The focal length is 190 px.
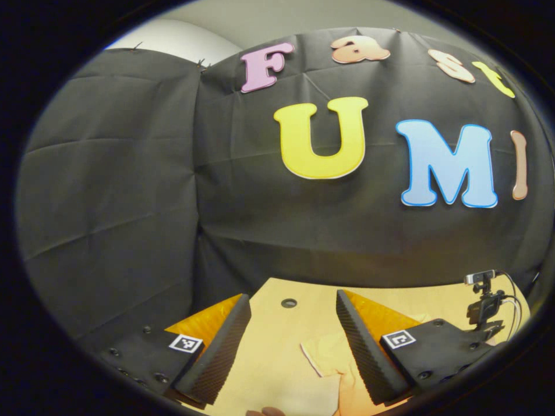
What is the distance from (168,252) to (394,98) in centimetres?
130.2

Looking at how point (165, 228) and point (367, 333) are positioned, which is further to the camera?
point (165, 228)

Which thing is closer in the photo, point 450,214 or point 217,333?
point 217,333

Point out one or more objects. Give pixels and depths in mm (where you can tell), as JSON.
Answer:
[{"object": "table", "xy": [274, 347], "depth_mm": 390}, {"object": "stand", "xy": [482, 304]}]

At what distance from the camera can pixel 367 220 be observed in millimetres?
592

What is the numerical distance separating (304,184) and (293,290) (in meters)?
0.487

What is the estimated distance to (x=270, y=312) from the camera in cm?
56.6

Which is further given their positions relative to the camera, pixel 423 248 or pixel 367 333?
pixel 423 248

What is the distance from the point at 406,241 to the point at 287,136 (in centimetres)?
64.6

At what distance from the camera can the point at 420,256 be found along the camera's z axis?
502 mm

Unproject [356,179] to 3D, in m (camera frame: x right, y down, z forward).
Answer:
(0.274, -0.114, 0.599)

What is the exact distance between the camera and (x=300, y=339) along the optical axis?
1.358ft

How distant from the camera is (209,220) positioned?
963mm

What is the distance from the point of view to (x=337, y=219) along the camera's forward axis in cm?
64.4

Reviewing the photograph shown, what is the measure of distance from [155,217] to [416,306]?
1203mm

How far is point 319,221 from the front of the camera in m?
0.678

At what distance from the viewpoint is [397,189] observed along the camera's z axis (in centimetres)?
53.1

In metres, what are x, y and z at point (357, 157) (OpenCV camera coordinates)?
(0.276, -0.200, 0.583)
